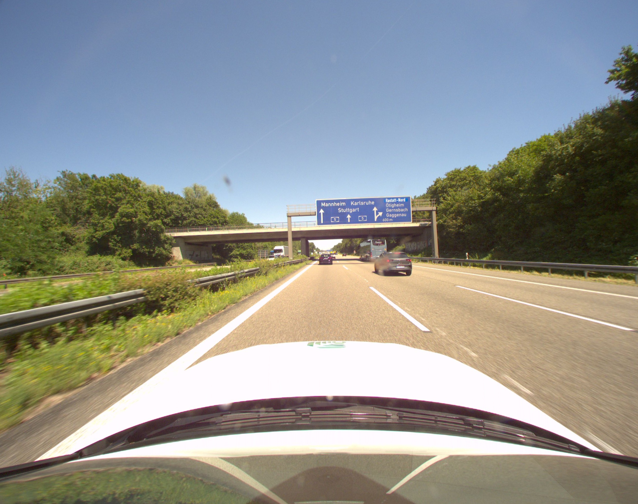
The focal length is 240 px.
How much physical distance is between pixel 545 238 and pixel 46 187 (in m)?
73.2

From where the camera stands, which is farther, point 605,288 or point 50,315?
point 605,288

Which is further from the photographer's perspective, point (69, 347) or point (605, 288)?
point (605, 288)

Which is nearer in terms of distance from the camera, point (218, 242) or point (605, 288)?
point (605, 288)

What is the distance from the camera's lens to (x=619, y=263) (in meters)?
13.0

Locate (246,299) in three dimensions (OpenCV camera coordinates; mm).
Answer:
(-2613, 1629, 8050)

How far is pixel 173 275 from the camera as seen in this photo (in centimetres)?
651

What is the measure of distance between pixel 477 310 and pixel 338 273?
1219 centimetres

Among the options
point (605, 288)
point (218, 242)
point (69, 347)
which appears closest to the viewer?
point (69, 347)

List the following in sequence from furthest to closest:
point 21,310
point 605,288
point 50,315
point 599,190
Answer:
1. point 599,190
2. point 605,288
3. point 50,315
4. point 21,310

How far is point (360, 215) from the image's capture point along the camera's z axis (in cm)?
3135

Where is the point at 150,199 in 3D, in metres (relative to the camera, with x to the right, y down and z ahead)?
(-29.16, -8.41, 40.12)

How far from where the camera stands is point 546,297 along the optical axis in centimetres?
755

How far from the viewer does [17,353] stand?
10.2 feet

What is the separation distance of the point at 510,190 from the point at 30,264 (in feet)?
161

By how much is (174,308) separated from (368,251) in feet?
111

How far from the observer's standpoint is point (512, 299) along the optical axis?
7.37 metres

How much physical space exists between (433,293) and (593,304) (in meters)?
3.94

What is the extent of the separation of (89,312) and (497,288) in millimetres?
12339

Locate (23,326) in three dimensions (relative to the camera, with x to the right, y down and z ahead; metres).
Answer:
(-4.31, 1.08, 3.43)

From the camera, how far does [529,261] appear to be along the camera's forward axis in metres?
18.9

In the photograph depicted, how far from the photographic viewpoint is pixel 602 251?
1521 cm

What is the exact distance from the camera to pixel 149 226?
38.0m
